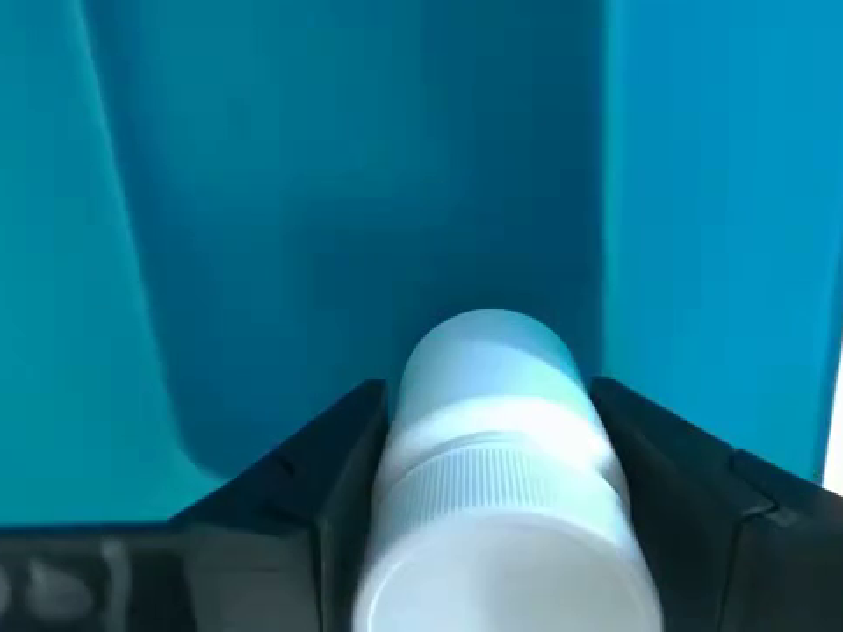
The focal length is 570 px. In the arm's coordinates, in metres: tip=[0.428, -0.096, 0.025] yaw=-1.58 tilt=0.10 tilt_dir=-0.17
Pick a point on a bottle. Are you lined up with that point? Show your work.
Bottle: pixel (492, 474)
Going straight down, the gripper lands at: (499, 409)
Error right in the picture ≈ -0.005 m
Error up in the picture ≈ 0.010 m (measured in the arm's xy plane; from this camera angle, the point appears below the landing spot)
Picture right, in the arm's axes = (cos(yaw), sin(yaw)) = (cos(-1.58), sin(-1.58)) = (-0.009, -1.000)
Picture up, in the arm's axes = (-sin(yaw), cos(yaw)) = (1.000, -0.009)
Move = error right * picture right + error up * picture up = -0.005 * (-0.009, -1.000) + 0.010 * (1.000, -0.009) = (0.010, 0.005) m
Target = tip + move = (0.428, -0.096) + (0.010, 0.005) = (0.438, -0.091) m
Length of the move = sqrt(0.010^2 + 0.005^2) = 0.011 m
Lined up (within 0.02 m)? 0.011 < 0.02, so yes
